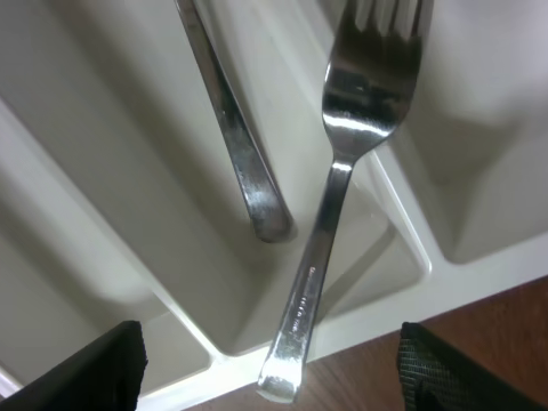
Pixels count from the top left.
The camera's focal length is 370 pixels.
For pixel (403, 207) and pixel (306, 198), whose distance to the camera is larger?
pixel (306, 198)
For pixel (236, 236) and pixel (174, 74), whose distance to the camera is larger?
pixel (236, 236)
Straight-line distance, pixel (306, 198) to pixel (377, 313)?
6.2 cm
